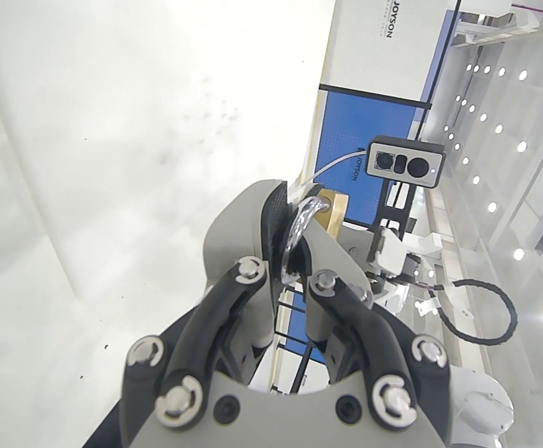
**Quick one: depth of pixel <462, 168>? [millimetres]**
That's 6384 millimetres.

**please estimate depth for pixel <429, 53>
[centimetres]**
About 233.5 centimetres.

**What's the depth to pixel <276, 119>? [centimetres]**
That's 44.0 centimetres.

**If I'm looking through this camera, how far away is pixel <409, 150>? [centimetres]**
Roughly 23.9 centimetres.

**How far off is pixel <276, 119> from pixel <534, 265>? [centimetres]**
approx 595.6 centimetres

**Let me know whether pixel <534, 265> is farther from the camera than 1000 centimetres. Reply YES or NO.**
NO

